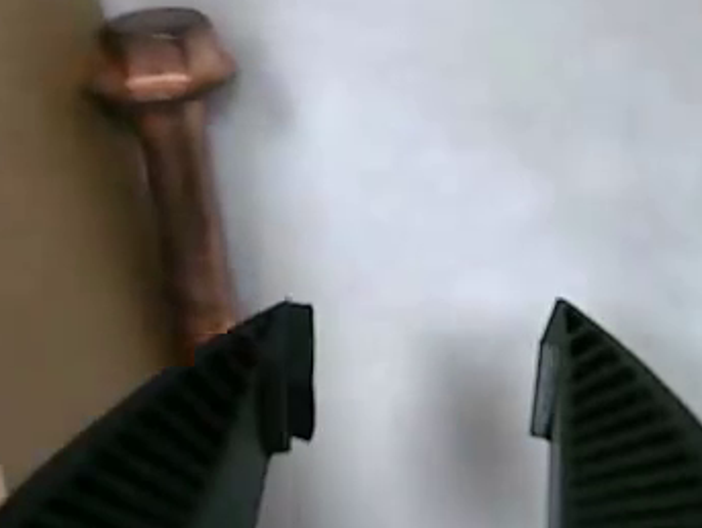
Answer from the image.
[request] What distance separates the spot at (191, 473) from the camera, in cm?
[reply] 9.9 centimeters
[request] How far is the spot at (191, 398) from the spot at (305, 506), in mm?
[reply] 69 millimeters
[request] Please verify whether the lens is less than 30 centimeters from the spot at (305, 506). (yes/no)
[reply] yes
